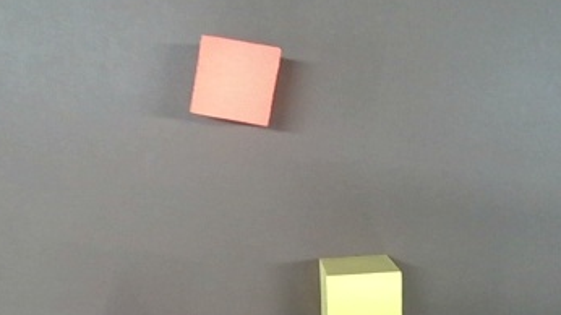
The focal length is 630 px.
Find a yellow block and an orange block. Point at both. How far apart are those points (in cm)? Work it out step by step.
Yellow block: pixel (359, 283), depth ≈ 51.0 cm
Orange block: pixel (237, 72), depth ≈ 48.7 cm
Gap across the image ≈ 19.3 cm
Depth gap = 51.0 − 48.7 = 2.3 cm
Straight-line distance = √(gap across the image² + depth gap²) = √(19.3² + 2.3²) = 19.4 cm
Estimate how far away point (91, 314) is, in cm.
60.2
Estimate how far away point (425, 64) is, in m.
0.528
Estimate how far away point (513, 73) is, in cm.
52.4
